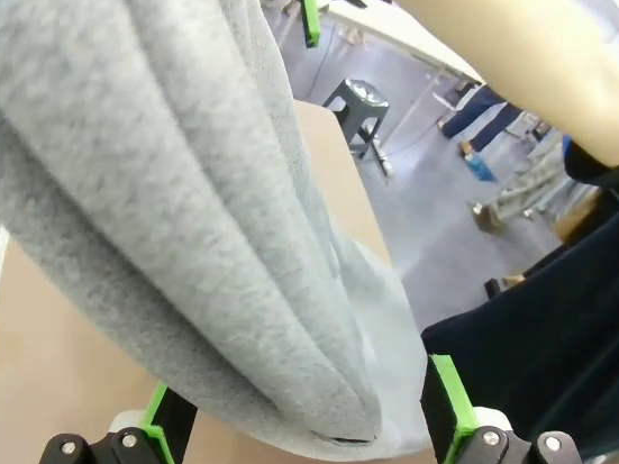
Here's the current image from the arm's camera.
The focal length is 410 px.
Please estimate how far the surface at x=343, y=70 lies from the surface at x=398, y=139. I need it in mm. 911 millimeters
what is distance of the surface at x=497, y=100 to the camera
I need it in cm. 295.6 centimeters
